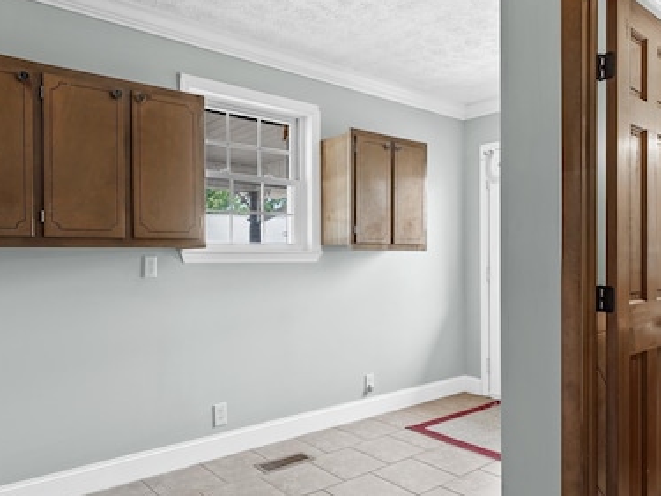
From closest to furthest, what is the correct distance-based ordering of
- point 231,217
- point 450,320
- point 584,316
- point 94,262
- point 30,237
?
point 584,316 → point 30,237 → point 94,262 → point 231,217 → point 450,320

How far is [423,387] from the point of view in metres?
4.73

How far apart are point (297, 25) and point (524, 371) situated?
2.45m

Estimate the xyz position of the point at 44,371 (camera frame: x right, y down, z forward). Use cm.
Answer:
(-150, 65, 268)

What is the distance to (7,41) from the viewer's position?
8.58ft

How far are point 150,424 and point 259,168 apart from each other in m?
1.83

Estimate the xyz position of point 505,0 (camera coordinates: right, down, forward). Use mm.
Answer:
(666, -949, 2142)

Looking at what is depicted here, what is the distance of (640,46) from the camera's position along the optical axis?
2176 mm

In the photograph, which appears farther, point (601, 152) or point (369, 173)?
point (369, 173)

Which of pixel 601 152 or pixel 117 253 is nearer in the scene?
pixel 601 152

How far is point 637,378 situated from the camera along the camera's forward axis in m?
2.11

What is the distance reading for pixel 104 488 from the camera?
9.26 ft

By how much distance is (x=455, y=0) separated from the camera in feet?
10.2

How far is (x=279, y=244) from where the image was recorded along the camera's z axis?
3824 millimetres

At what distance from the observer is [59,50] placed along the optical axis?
9.14ft

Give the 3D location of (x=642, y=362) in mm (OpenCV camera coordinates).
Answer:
(1202, 447, 2127)

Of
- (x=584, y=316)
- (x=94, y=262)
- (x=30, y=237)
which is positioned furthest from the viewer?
(x=94, y=262)

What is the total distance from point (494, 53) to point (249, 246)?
7.21 feet

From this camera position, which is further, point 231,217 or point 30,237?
point 231,217

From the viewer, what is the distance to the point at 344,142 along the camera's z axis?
3832 mm

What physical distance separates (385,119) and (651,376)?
2.93m

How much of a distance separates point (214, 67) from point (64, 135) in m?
1.23

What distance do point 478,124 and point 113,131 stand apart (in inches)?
140
